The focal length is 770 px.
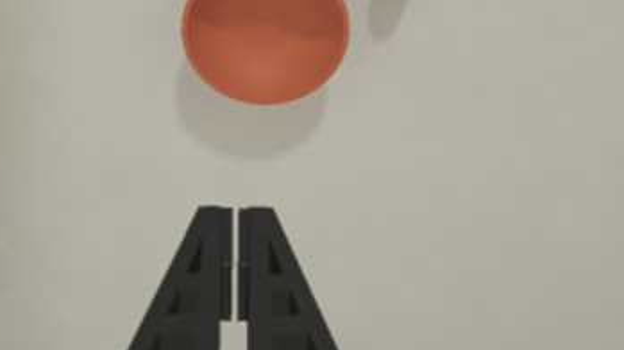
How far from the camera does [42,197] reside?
1.582ft

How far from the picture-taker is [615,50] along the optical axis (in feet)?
1.44

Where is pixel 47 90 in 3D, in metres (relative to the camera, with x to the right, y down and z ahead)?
(-0.153, -0.049, 0.435)

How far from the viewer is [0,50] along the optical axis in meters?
0.42

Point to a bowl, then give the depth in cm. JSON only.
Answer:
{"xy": [265, 29], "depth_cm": 41.5}

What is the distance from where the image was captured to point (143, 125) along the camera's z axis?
0.45 meters

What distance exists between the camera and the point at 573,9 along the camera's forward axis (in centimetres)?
42.2

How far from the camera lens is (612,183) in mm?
496

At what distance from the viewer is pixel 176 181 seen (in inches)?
18.87

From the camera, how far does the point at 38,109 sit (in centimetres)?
44.3
